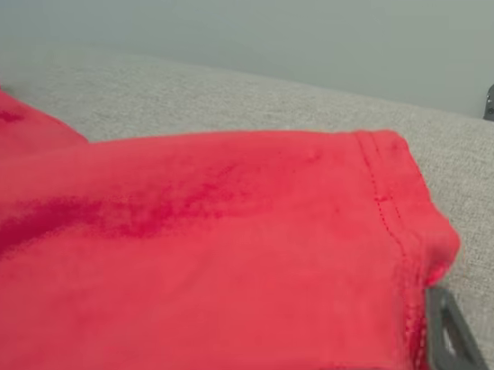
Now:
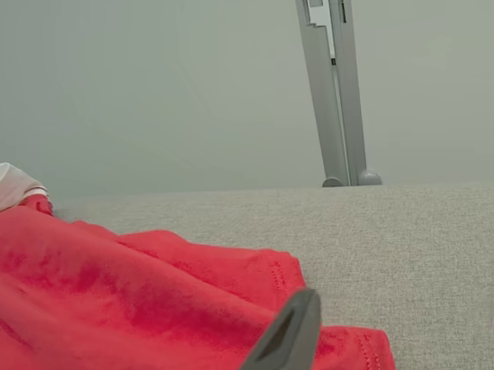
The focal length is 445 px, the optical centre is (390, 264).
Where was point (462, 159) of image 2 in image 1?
out of view
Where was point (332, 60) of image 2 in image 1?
out of view
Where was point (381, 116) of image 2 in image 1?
out of view
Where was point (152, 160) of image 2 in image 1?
[261, 4]
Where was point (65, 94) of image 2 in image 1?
out of view
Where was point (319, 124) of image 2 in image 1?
out of view
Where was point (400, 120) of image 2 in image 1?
out of view
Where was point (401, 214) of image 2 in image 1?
out of view
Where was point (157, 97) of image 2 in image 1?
out of view
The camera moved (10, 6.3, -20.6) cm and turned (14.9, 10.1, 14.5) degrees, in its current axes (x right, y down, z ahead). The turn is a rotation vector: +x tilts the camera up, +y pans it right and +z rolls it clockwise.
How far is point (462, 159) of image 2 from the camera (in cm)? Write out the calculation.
Same point in image 1: out of view, so can't triangulate
Estimated depth ≈ 73.8 cm
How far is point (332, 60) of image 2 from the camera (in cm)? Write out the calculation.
Same point in image 1: out of view, so can't triangulate
Estimated depth ≈ 66.1 cm
